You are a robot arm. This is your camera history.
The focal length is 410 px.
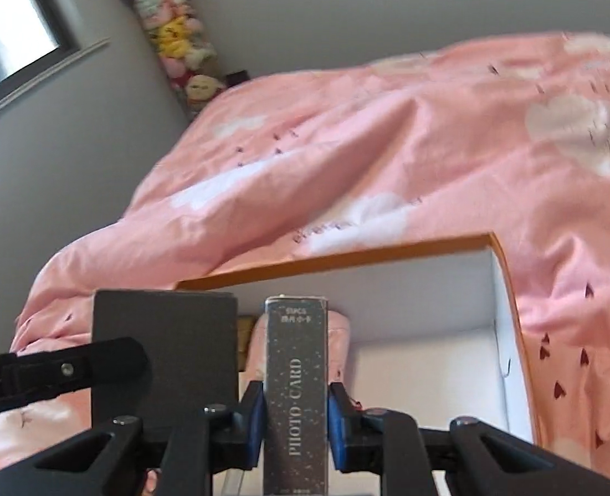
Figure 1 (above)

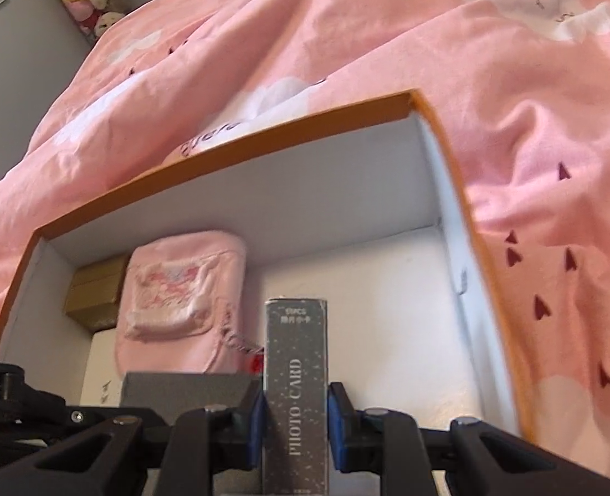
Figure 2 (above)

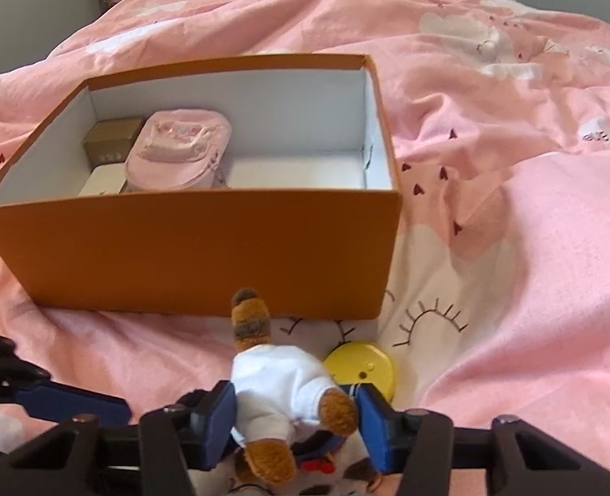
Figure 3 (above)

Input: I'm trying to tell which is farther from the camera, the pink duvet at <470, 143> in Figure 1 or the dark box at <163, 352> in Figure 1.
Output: The pink duvet.
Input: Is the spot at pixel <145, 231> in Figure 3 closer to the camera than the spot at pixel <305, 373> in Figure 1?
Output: No.
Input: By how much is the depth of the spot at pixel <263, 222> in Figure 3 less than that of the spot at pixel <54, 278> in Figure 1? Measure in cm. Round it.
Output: 33 centimeters.
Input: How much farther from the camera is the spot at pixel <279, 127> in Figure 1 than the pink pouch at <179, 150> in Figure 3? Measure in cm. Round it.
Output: 43 centimeters.
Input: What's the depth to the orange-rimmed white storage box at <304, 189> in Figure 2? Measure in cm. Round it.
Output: ~26 centimeters.
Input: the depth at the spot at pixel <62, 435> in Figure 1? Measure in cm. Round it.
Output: ~34 centimeters.
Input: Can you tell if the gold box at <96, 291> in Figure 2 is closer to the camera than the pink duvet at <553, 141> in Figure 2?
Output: No.
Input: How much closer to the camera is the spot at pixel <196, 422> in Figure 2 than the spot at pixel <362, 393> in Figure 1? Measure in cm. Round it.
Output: 27 centimeters.
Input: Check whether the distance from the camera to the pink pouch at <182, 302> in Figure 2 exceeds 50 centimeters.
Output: No.
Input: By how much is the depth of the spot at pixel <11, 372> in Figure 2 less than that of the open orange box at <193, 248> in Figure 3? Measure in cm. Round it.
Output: 13 centimeters.
